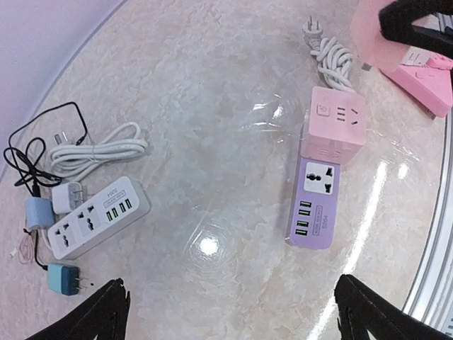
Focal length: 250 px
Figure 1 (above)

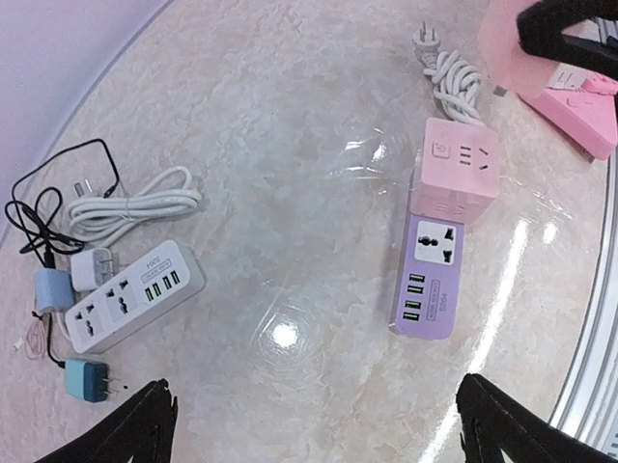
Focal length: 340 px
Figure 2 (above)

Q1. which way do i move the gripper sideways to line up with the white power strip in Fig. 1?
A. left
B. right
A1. A

